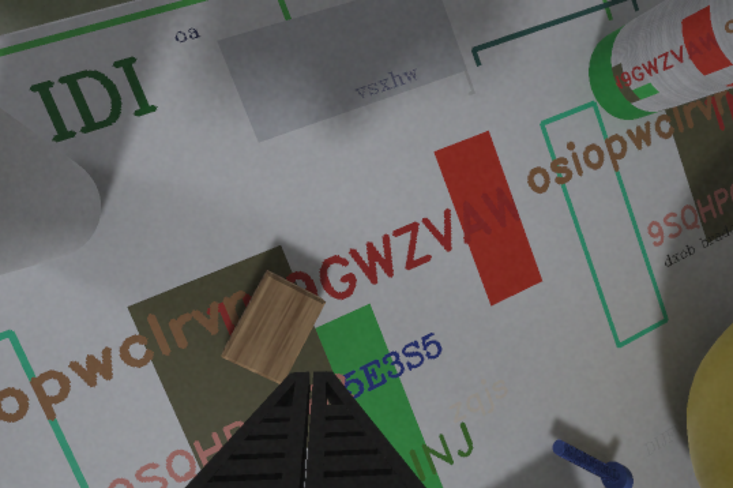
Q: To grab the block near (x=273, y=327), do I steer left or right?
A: left
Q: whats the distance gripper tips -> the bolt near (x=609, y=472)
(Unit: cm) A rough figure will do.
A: roughly 20 cm
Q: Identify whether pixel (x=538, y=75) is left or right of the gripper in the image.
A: right
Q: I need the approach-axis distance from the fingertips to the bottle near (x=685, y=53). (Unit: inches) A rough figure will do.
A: roughly 4 in
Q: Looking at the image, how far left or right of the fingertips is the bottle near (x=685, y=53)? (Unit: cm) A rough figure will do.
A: 16 cm to the right
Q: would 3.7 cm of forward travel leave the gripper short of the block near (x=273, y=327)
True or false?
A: true
